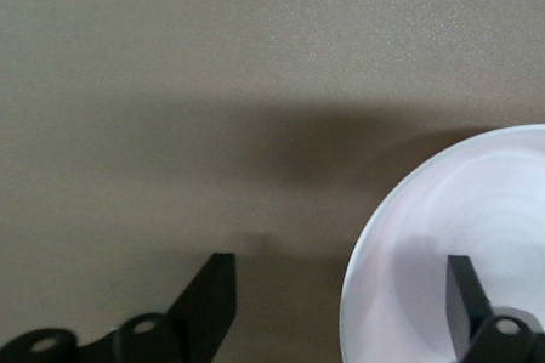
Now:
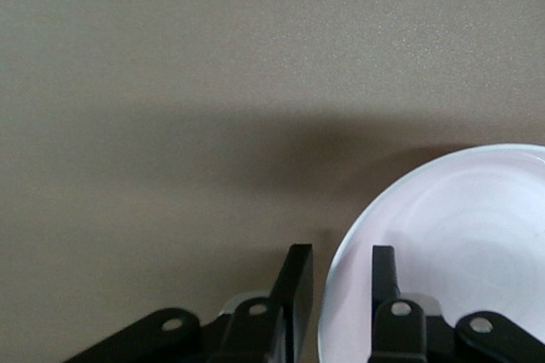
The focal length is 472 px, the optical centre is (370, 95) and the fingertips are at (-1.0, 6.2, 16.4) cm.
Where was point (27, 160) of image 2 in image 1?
[27, 145]
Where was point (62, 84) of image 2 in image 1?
[62, 64]
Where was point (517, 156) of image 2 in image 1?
[543, 137]
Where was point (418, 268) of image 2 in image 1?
[439, 257]
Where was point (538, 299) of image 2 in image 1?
out of view
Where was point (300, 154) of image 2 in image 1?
[312, 137]
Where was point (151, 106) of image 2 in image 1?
[154, 86]
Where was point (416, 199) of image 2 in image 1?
[437, 184]
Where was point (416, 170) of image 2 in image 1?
[439, 155]
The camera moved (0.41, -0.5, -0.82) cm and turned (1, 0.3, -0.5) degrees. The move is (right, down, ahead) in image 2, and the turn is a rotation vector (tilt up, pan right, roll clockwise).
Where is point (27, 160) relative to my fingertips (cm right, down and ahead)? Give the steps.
Match in image 1: (27, 145)
Lens distortion: small
With the camera's turn undone = (27, 145) rotated by (-1, -0.3, 0.5) degrees = (22, 151)
Disparity in y = 151 - 160 = -9 px, too small to triangulate
Depth by eye ~ 18.7 cm
Right of the camera ~ -13.8 cm
Down from the camera ~ 2.6 cm
Offset = (right, down, depth) - fingertips = (-13.8, 2.6, 18.7) - (-1.0, 6.2, 16.4) = (-12.8, -3.6, 2.3) cm
Would closing now pinch that exact spot? no
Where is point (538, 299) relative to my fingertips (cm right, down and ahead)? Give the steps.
Match in image 1: out of view, so can't triangulate
Depth by eye ~ 17.8 cm
Right of the camera = (x - centre x) * depth / focal length = (538 - 370) * 17.8 / 472 = 6.3 cm
Down from the camera = (y - centre y) * depth / focal length = (299 - 95) * 17.8 / 472 = 7.7 cm
Offset = (right, down, depth) - fingertips = (6.3, 7.7, 17.8) - (-1.0, 6.2, 16.4) = (7.3, 1.5, 1.4) cm
Would closing now pinch that exact spot? no
